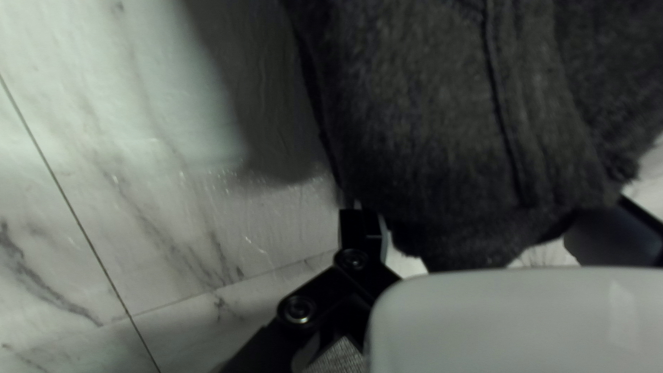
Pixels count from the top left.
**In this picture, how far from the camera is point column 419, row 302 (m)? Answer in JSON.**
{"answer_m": 0.073}

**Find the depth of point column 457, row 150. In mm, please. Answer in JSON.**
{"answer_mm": 93}

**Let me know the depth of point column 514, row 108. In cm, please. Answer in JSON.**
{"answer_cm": 9.1}

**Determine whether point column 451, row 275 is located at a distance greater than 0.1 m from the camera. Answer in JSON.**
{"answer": false}

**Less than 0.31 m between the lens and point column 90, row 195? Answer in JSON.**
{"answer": true}

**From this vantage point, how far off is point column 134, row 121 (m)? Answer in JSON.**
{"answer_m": 0.134}

